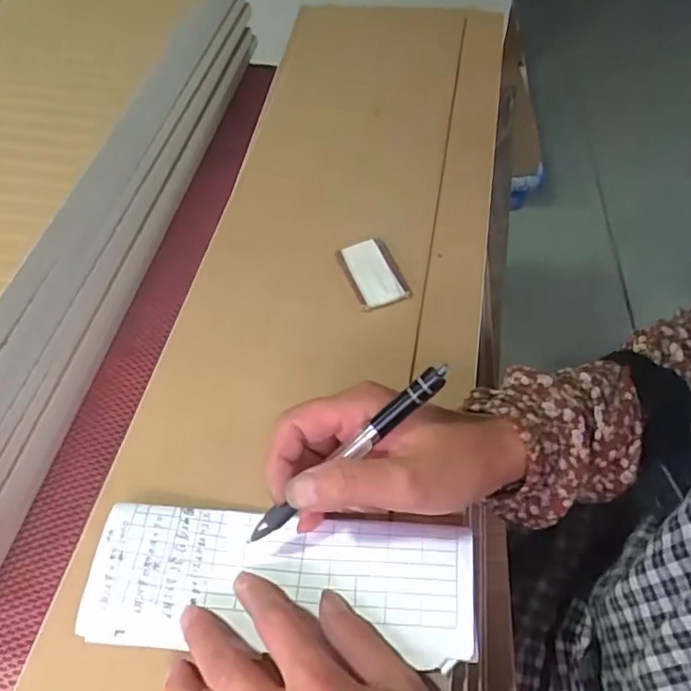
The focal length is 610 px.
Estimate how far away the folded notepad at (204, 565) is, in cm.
33.7
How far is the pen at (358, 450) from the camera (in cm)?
31.6
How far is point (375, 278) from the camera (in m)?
0.464
